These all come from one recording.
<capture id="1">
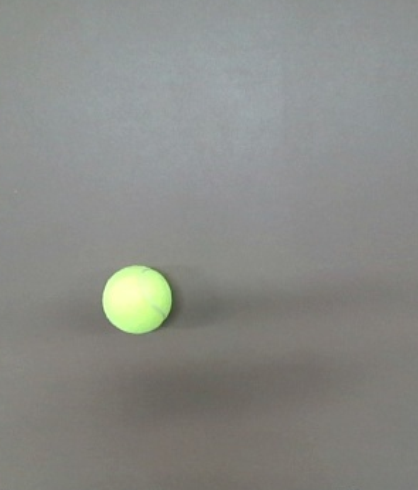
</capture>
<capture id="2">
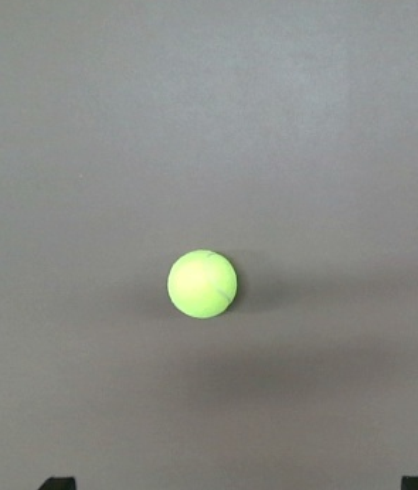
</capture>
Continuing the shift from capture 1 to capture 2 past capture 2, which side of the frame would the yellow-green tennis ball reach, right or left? right
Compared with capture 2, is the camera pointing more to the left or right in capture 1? right
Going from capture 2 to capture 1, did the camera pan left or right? right
